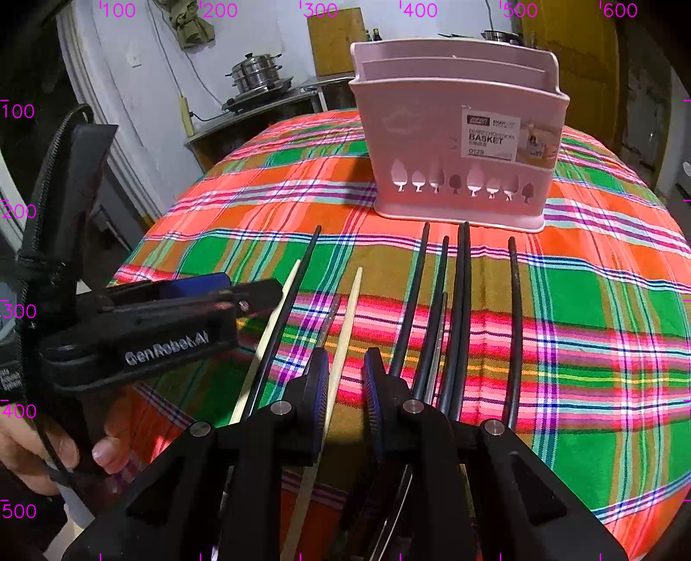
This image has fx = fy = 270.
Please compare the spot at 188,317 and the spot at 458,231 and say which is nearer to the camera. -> The spot at 188,317
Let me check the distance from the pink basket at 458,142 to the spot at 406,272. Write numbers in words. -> Nine centimetres
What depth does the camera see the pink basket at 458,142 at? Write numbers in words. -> Fourteen centimetres
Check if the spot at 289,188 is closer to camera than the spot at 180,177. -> Yes
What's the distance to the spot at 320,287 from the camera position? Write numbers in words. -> Eighteen centimetres
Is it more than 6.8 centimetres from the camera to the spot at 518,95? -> Yes
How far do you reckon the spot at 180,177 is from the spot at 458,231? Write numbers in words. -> One hundred forty-two centimetres
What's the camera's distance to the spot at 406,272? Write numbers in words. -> Seventeen centimetres
